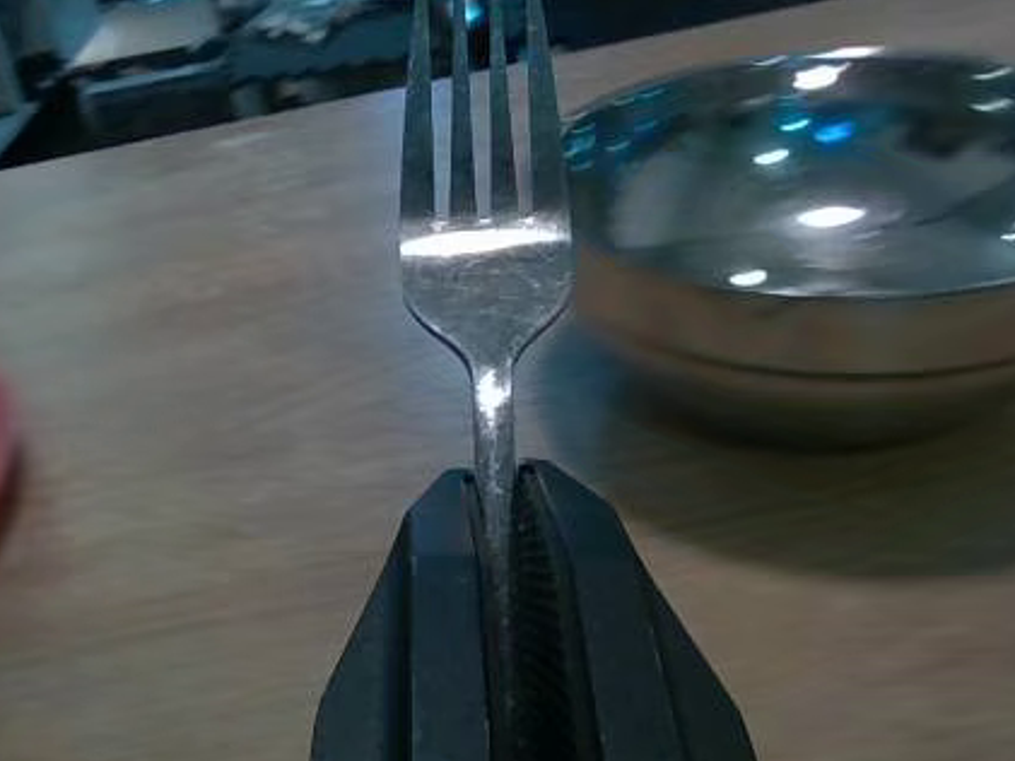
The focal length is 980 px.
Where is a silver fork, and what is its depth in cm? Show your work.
Location: (483, 268)
Edges: (403, 280), (570, 280)
Size in the image = 570 - 403 = 167 px
Real size ~ 2.1 cm
Distance from the camera = focal length * real size / size in the image = 980 * 2.1 / 167 = 12.3 cm
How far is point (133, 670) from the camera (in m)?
0.20
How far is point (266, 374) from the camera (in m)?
0.29
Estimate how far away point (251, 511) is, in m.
0.24
